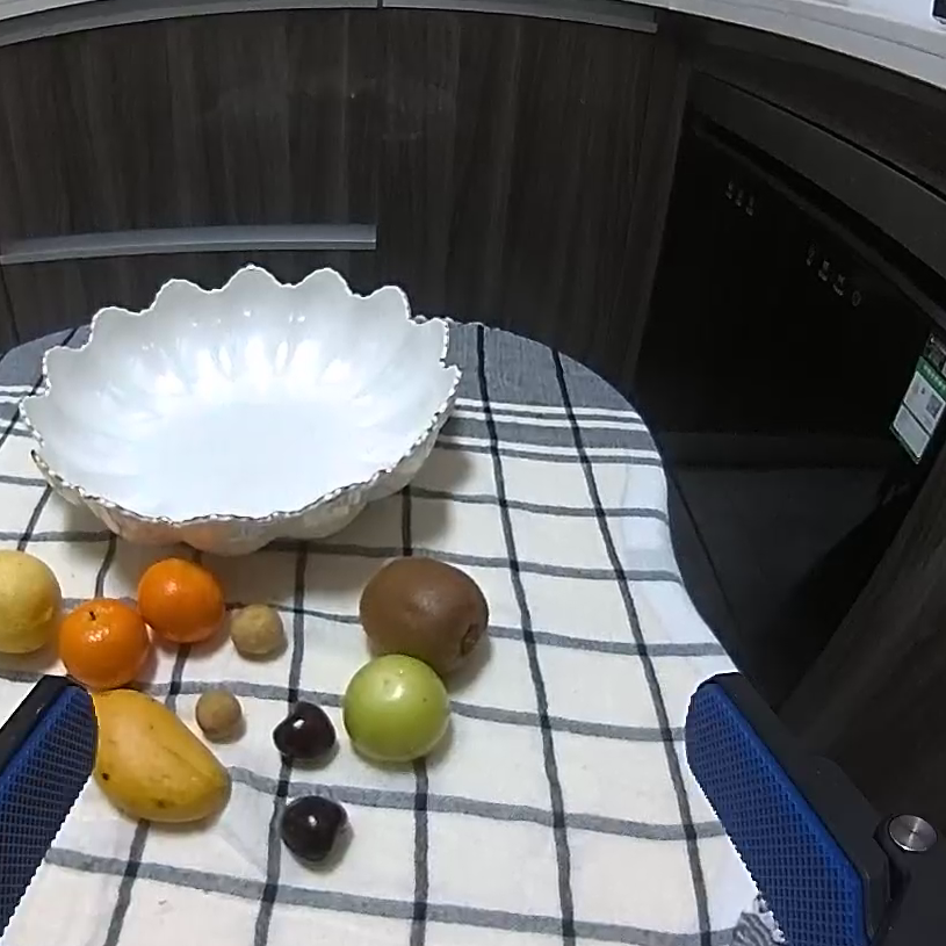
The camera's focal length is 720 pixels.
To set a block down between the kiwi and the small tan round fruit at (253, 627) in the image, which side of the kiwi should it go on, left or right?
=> left
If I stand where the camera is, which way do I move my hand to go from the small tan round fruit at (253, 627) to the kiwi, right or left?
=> right
